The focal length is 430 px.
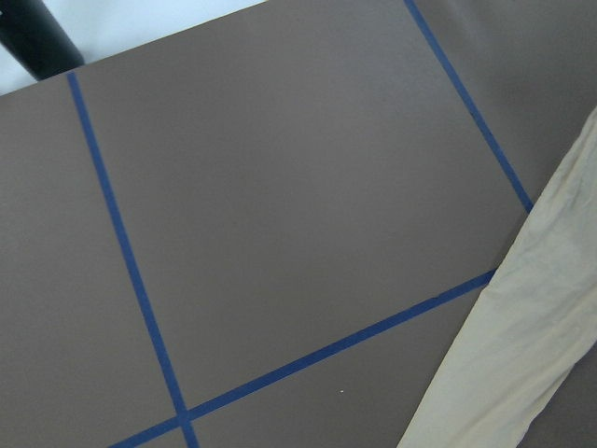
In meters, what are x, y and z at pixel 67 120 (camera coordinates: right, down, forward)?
(-0.257, -0.118, 0.482)

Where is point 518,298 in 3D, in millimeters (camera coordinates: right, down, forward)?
(218, 71, 431)

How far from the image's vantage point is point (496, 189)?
1.519 ft

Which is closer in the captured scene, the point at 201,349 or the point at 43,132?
the point at 201,349

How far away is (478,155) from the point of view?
1.550ft

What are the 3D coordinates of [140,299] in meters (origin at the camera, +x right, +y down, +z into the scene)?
(-0.158, 0.072, 0.433)

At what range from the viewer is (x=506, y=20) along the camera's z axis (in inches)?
20.33

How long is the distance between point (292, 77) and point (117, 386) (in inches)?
14.63

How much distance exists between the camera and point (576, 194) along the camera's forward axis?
458 millimetres

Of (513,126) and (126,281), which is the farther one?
(513,126)

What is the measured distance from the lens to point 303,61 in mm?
502

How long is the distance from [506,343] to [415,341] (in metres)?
0.088

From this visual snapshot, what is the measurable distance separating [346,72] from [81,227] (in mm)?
335

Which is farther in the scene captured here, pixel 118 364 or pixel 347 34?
pixel 347 34

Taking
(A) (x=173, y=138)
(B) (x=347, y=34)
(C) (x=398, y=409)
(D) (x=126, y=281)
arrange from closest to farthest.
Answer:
(C) (x=398, y=409) < (D) (x=126, y=281) < (A) (x=173, y=138) < (B) (x=347, y=34)

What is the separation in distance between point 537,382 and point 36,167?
0.554 m

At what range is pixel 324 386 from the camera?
41.3 cm

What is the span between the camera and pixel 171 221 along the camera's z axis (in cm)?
45.3

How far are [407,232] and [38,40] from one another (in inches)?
19.22

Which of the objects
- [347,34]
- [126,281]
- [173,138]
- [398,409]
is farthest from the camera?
[347,34]

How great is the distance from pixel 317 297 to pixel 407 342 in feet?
0.318

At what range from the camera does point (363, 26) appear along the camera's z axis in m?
0.513

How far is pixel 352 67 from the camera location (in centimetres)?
49.9
